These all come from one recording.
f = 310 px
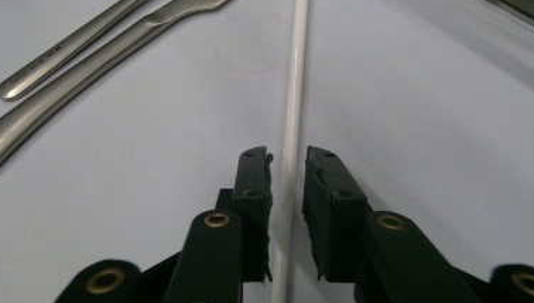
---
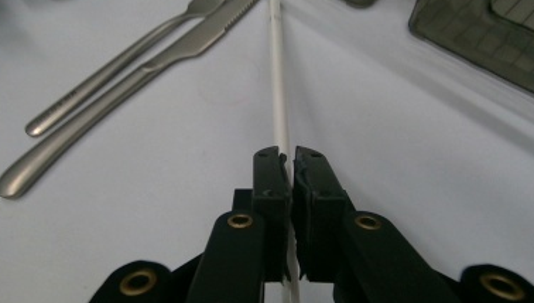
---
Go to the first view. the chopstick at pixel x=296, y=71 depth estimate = 14.1 cm
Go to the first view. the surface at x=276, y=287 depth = 10.7 cm
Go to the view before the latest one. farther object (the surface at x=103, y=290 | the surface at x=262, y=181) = the surface at x=262, y=181
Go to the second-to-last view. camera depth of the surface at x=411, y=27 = 14.9 cm
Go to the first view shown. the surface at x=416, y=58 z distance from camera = 14.2 cm
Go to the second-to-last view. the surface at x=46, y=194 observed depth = 12.5 cm
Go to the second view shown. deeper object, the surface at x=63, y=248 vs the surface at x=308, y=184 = the surface at x=63, y=248
